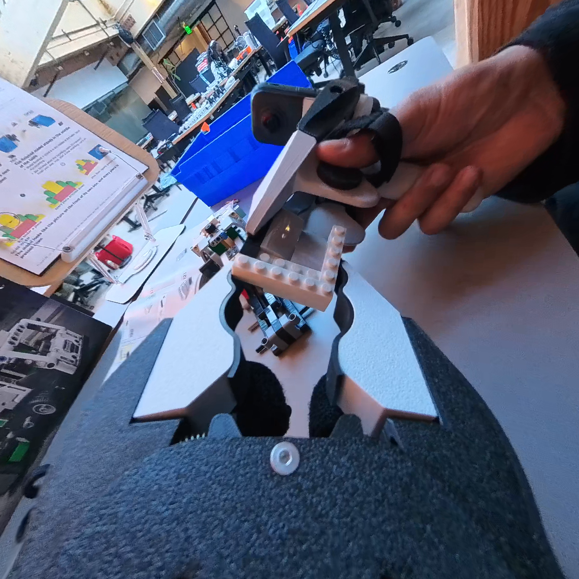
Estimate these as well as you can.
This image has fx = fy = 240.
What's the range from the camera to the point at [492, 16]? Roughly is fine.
52 cm

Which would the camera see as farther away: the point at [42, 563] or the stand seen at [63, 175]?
The stand seen at [63, 175]

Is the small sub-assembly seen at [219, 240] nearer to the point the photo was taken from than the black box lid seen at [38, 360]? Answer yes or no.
Yes

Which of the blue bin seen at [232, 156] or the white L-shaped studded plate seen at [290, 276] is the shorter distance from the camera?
The white L-shaped studded plate

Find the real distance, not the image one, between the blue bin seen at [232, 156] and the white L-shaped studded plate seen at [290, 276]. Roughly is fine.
44 cm

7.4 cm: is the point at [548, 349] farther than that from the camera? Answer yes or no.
Yes

